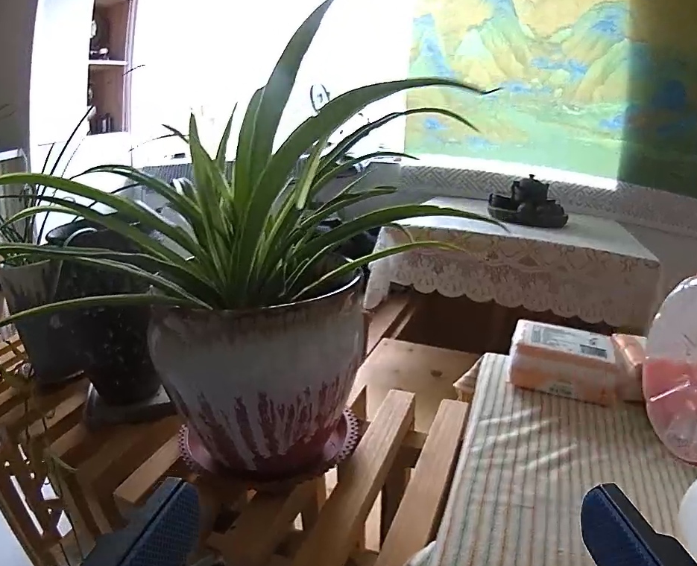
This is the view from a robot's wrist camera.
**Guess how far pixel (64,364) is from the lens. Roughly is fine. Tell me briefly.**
Measured from the camera, pixel (64,364) is 18 inches away.

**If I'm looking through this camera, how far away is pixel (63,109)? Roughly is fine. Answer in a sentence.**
Relative to the camera, pixel (63,109) sits at a depth of 72 inches.

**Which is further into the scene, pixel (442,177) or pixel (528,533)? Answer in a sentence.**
Between pixel (442,177) and pixel (528,533), the more distant from the lens is pixel (442,177).

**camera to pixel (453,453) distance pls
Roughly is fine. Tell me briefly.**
By my estimate, pixel (453,453) is 14 inches from the camera.

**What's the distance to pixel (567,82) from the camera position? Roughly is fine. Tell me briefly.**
Pixel (567,82) lies at roughly 58 inches from the camera.

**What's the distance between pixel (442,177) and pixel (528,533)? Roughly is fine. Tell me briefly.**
The distance separating pixel (442,177) and pixel (528,533) is roughly 64 inches.

